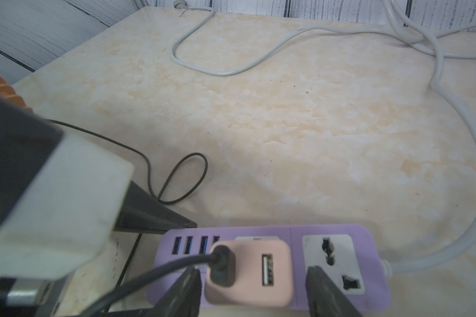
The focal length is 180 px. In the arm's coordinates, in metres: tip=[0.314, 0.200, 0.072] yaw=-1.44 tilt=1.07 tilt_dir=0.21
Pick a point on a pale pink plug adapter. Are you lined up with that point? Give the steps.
Pale pink plug adapter: at (262, 286)
Spot straight below the gripper: (254, 266)
Error right in the image ≈ 0.006 m
Error up in the image ≈ -0.009 m
Image right, in the arm's axes = (cos(yaw), sin(yaw)) = (cos(-1.44), sin(-1.44)) = (0.130, -0.991)
Image up, in the arm's axes = (-sin(yaw), cos(yaw)) = (0.991, 0.130)
Move = error right * image right + error up * image up = 0.006 * (0.130, -0.991) + (-0.009) * (0.991, 0.130) = (-0.008, -0.007) m
New position = tip + move = (0.314, 0.200) + (-0.008, -0.007) = (0.306, 0.193) m
Length of the move = sqrt((-0.008)^2 + (-0.007)^2) = 0.011 m
Lined up (within 0.02 m)? 0.011 < 0.02, so yes
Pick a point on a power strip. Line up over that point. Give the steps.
Power strip: at (338, 247)
Spot straight below the gripper: (254, 266)
Error right in the image ≈ 0.049 m
Error up in the image ≈ 0.011 m
Image right, in the arm's axes = (cos(yaw), sin(yaw)) = (cos(-1.44), sin(-1.44)) = (0.130, -0.991)
Image up, in the arm's axes = (-sin(yaw), cos(yaw)) = (0.991, 0.130)
Move = error right * image right + error up * image up = 0.049 * (0.130, -0.991) + 0.011 * (0.991, 0.130) = (0.017, -0.047) m
New position = tip + move = (0.314, 0.200) + (0.017, -0.047) = (0.331, 0.153) m
Length of the move = sqrt(0.017^2 + (-0.047)^2) = 0.050 m
Lined up already (within 0.02 m)? 0.050 >= 0.02, so no
